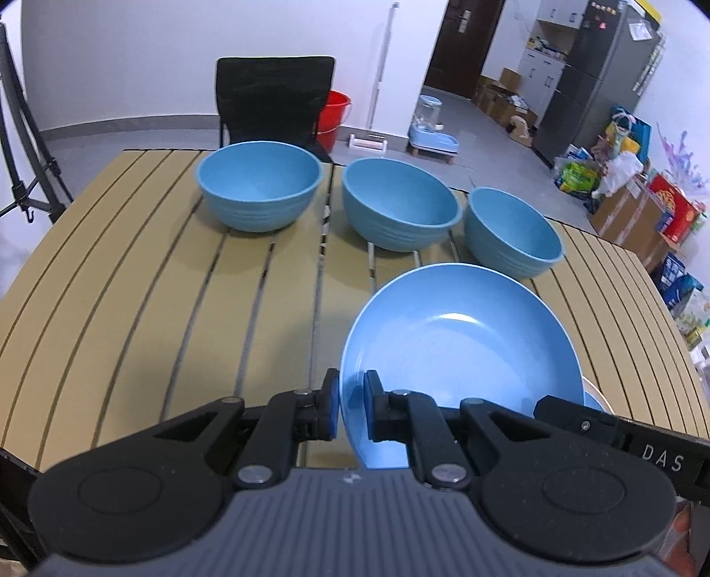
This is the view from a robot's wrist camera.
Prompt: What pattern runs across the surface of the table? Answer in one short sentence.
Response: Dark parallel lines run across the tan tabletop.

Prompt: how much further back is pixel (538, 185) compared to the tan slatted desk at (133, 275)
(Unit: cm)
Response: 169 centimetres

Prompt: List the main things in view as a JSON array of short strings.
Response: ["blue bowls", "table", "black gripper", "black chair", "red bucket", "tripod", "refrigerator", "brown door", "cardboard boxes"]

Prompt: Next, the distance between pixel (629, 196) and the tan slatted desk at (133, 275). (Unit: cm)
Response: 234 centimetres

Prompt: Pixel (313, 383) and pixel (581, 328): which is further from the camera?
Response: pixel (581, 328)

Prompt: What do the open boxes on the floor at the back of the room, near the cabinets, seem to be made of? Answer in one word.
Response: Cardboard

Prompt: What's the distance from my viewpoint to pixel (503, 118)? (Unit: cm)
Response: 285 centimetres

